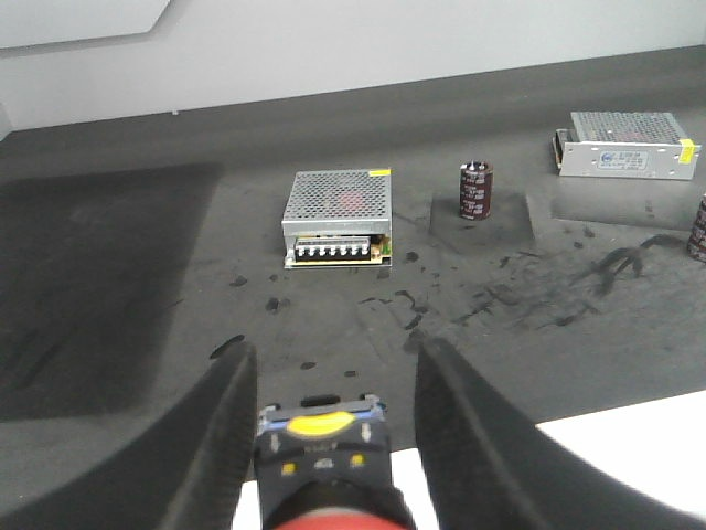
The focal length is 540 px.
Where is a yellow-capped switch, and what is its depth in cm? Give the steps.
Pixel: (320, 425)
Endpoints: (287, 429), (354, 420)
Size in pixels = √((354 - 287)² + (429 - 420)²) = 68 px
Actual size ≈ 1.4 cm
Distance = focal length · actual size / size in pixels = 540 · 1.4 / 68 = 11.1 cm
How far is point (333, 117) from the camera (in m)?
0.82
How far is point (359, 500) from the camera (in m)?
0.10
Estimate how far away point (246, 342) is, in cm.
40.9
